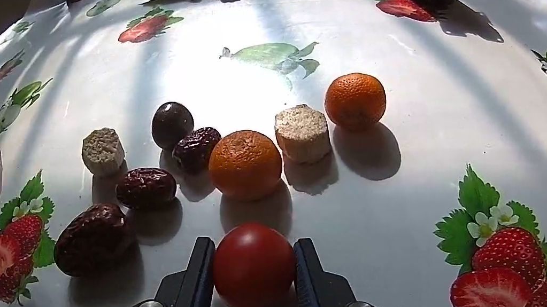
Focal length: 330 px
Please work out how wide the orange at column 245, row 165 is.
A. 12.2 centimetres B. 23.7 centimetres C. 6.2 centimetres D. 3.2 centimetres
D
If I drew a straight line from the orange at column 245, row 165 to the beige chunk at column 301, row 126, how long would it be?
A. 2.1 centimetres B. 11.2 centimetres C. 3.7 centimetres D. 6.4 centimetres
C
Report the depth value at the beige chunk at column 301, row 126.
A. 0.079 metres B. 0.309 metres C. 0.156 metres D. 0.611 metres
C
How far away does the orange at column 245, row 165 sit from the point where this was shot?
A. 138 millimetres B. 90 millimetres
A
